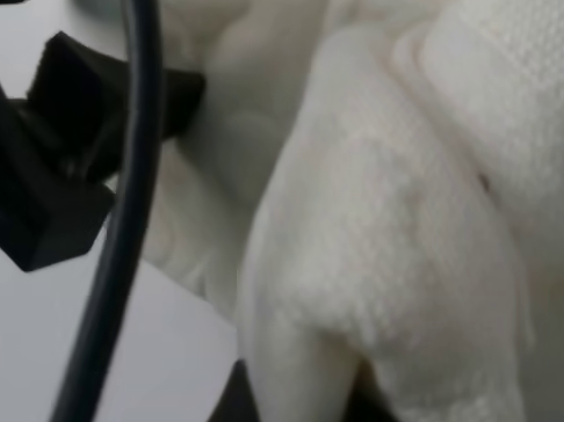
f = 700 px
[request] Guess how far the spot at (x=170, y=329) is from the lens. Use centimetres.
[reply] 25.0 cm or so.
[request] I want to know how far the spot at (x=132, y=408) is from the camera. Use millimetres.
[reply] 267 mm from the camera.
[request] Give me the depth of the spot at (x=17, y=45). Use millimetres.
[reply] Estimated at 275 mm.
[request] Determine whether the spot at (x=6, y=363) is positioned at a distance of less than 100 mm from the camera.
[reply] No
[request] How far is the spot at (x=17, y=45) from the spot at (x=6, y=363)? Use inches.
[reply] It comes to 5.4 in.
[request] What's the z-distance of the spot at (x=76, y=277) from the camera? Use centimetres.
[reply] Close to 27.6 cm.
